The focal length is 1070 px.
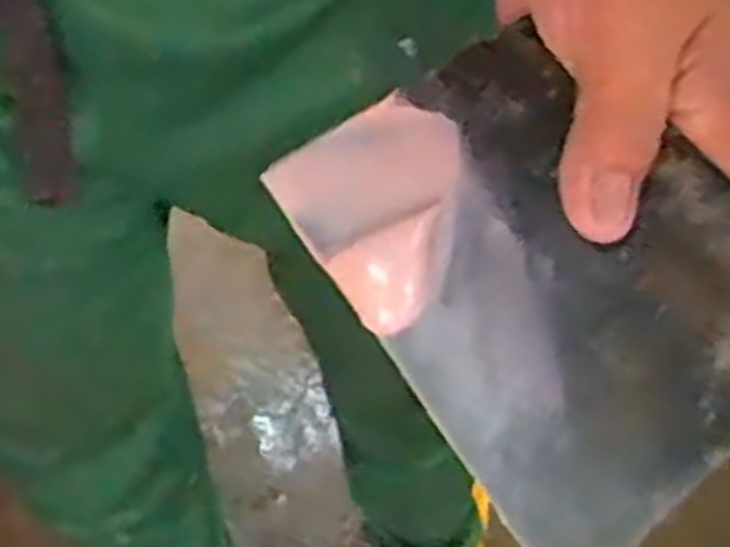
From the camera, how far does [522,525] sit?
9.96 inches

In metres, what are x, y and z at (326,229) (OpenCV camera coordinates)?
(-0.011, -0.012, 0.297)

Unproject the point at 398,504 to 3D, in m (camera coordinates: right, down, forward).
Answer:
(0.027, 0.188, 0.877)

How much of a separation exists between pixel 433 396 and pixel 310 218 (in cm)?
6.4

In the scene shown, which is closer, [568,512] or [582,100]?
[568,512]

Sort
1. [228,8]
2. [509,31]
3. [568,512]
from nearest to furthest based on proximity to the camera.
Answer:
[568,512], [509,31], [228,8]

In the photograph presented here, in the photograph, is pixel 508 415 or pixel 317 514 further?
pixel 317 514

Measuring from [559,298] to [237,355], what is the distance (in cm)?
103.9

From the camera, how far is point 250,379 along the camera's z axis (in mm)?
1277

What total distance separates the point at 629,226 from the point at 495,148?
0.048 meters

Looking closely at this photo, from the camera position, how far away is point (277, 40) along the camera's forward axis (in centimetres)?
48.7

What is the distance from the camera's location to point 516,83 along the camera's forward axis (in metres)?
0.302

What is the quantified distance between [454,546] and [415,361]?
31.67 inches

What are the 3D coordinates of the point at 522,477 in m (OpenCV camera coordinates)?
(0.038, 0.049, 0.258)

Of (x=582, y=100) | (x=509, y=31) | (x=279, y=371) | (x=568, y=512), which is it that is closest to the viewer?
(x=568, y=512)

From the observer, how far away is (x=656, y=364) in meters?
0.269

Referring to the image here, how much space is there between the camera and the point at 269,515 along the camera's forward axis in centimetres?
118.4

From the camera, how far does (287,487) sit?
1196mm

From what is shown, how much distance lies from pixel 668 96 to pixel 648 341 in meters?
0.064

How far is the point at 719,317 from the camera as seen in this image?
271mm

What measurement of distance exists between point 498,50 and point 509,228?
57 mm

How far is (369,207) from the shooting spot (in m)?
0.296
